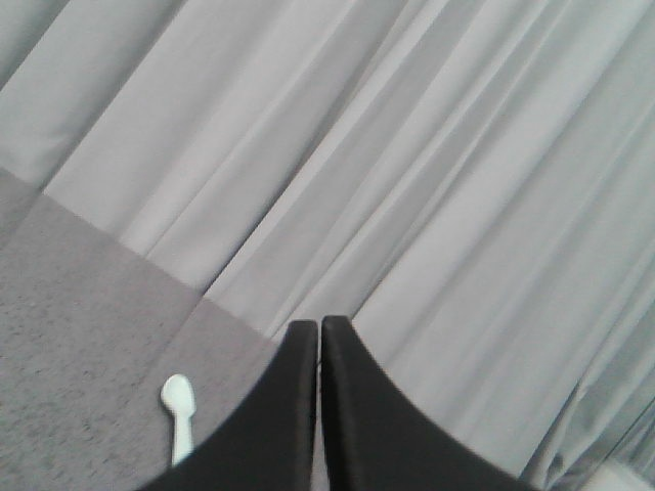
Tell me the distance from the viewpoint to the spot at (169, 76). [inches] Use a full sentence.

Relative to the camera, the spot at (169, 76) sits at a depth of 28.3 inches.

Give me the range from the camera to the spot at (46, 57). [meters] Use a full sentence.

The depth of the spot at (46, 57) is 0.672 meters.

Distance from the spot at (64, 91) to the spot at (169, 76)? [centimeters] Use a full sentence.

The actual distance between the spot at (169, 76) and the spot at (64, 91) is close to 13.9 centimeters.

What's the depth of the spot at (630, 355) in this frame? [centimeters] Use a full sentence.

The camera is separated from the spot at (630, 355) by 104.0 centimeters.

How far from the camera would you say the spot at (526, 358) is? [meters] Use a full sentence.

Seen from the camera, the spot at (526, 358) lies at a depth of 0.967 meters.

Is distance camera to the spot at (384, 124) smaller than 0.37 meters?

no

